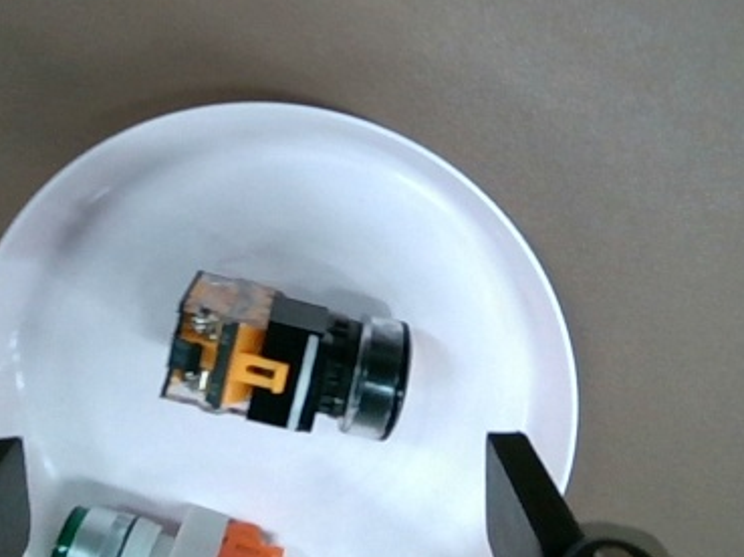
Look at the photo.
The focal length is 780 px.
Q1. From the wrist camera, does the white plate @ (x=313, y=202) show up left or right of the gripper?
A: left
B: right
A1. B

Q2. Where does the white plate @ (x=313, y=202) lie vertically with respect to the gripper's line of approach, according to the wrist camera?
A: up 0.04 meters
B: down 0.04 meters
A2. A

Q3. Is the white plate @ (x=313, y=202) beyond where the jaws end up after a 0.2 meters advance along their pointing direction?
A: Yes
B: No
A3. B

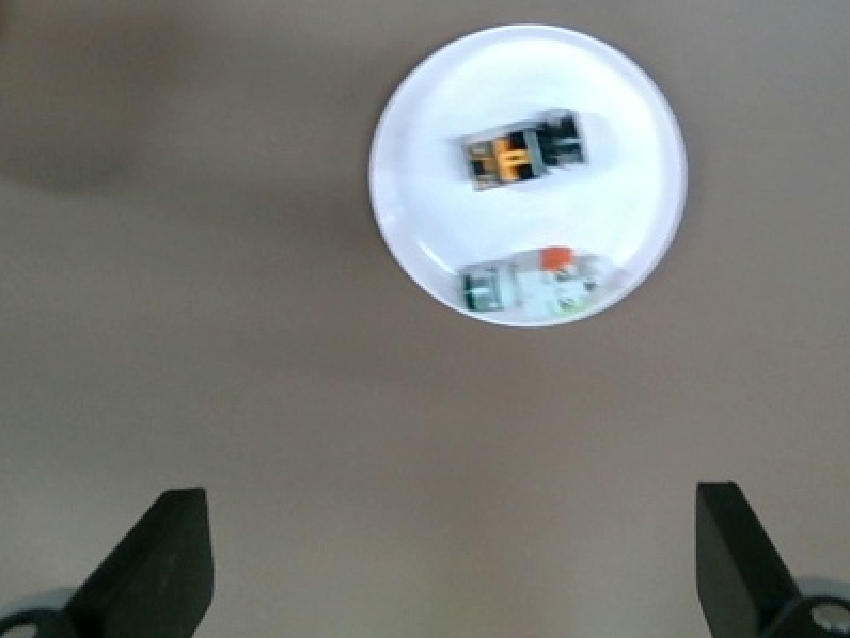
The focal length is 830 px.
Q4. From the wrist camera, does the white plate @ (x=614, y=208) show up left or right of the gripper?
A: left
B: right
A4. B

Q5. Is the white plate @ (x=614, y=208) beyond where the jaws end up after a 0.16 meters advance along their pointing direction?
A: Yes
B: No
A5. A

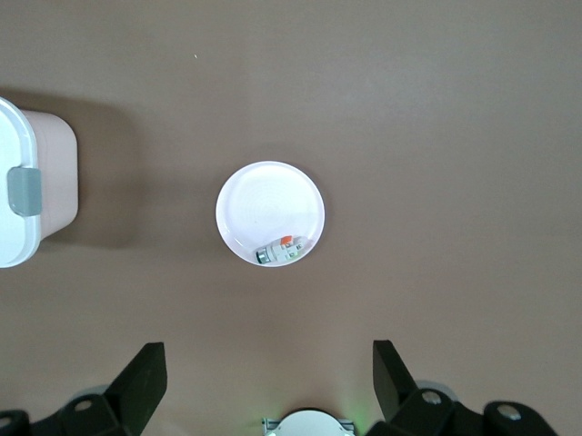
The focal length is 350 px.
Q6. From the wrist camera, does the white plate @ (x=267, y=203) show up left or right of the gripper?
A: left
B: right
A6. A

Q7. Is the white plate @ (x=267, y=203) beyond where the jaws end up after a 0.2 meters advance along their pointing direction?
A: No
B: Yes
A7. B

